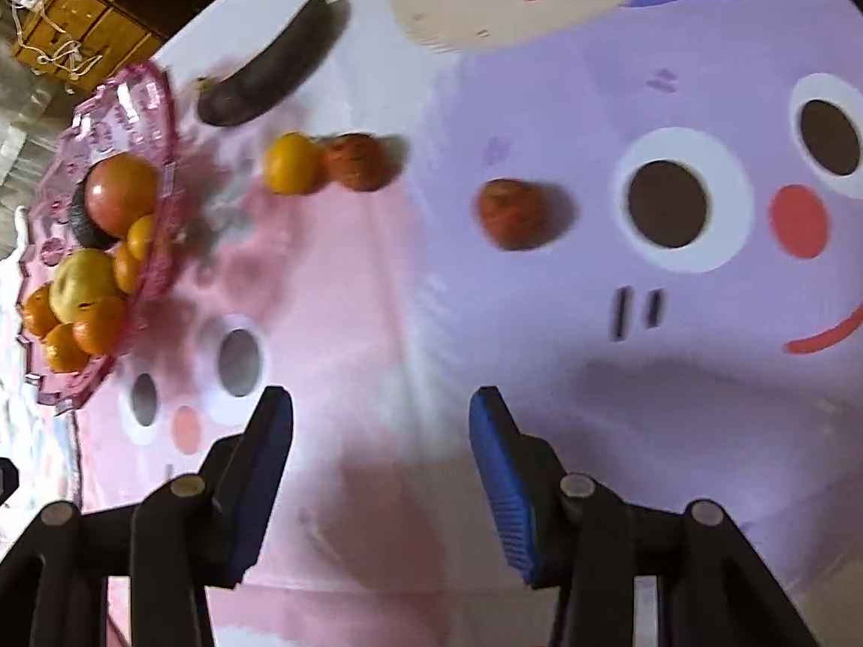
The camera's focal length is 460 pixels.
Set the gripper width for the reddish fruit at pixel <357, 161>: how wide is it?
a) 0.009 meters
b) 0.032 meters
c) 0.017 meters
b)
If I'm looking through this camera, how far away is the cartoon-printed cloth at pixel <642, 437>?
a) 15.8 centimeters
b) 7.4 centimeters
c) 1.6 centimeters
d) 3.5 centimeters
a)
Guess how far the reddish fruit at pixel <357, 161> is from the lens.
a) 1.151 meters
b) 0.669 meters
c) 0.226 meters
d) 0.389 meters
c)
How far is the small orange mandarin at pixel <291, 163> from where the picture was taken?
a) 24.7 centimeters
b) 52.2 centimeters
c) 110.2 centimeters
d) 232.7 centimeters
a)
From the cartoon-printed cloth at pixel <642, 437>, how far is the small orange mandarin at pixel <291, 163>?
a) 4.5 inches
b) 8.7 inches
b)
